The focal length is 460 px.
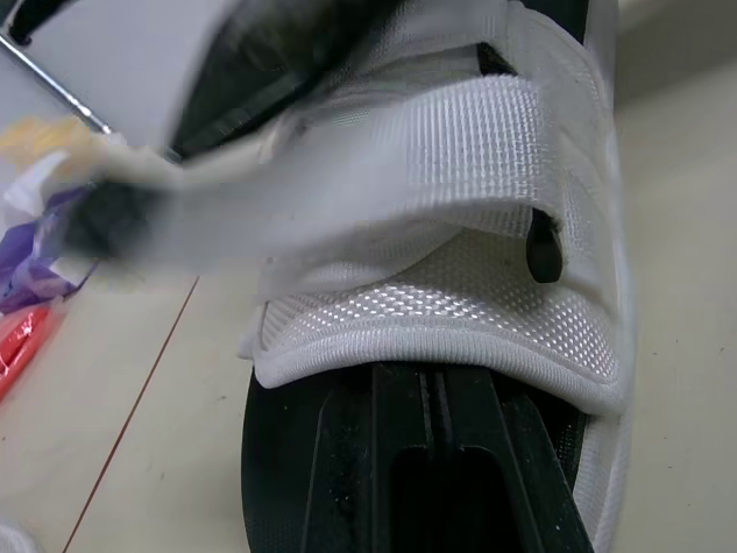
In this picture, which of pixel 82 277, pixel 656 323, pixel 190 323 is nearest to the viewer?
pixel 656 323

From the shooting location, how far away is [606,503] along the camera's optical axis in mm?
77

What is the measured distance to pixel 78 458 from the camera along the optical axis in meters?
0.20

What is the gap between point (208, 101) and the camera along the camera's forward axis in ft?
0.29

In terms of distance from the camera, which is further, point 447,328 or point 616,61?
point 616,61

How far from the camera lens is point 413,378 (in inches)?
2.63

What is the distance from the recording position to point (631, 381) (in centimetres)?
8.8

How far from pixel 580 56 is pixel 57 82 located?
0.92 meters

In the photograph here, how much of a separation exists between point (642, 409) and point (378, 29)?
89mm

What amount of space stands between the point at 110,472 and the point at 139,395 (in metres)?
0.03

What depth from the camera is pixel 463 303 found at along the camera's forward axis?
69 mm

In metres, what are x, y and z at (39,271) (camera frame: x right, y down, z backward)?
(-0.266, -0.004, -0.367)

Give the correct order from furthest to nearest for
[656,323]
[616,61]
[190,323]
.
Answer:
[190,323], [616,61], [656,323]

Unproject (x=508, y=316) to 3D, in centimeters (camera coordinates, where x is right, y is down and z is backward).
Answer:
(2.1, 0.6, -7.0)

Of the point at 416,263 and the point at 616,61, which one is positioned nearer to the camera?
the point at 416,263

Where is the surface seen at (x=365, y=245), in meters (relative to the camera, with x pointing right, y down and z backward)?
(-0.001, -0.005, -0.072)

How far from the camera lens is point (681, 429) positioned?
8.1 centimetres

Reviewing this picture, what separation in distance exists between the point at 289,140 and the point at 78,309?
32.6 centimetres

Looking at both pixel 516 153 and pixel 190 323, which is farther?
pixel 190 323

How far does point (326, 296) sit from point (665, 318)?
0.07 meters

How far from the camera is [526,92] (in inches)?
2.76

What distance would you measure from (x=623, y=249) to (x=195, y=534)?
0.14 meters

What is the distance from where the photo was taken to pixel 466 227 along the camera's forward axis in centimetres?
7.2
